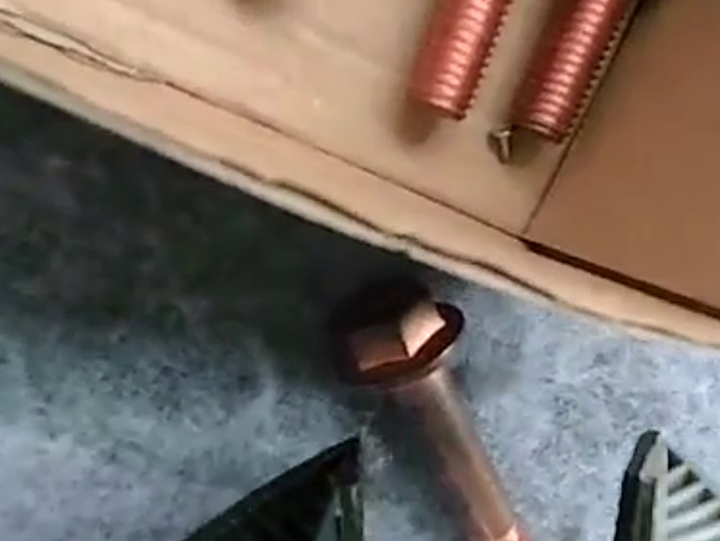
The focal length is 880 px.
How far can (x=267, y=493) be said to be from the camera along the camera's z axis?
0.113 m

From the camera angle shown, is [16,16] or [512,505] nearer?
[16,16]

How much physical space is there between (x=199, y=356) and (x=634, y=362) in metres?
0.072

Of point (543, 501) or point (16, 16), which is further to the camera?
point (543, 501)

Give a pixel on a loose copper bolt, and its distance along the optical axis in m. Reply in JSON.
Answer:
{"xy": [452, 470], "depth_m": 0.132}

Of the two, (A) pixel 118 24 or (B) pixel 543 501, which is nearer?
(A) pixel 118 24

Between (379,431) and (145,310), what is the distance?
1.59 inches

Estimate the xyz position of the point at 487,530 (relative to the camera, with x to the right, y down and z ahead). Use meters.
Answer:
(0.020, 0.041, 0.135)

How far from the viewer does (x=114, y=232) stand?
0.112m

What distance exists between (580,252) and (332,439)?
0.045 m

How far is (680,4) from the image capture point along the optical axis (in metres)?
0.117

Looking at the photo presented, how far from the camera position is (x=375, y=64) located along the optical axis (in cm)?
12.2

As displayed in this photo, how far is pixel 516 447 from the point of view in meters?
0.141

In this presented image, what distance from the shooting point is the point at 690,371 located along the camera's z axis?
0.489ft

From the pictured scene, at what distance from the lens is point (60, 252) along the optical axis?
0.363ft

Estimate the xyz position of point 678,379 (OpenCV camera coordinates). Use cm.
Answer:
(5.5, 1.9, 14.8)

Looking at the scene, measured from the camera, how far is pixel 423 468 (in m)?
0.137

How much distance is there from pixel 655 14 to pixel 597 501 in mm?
80
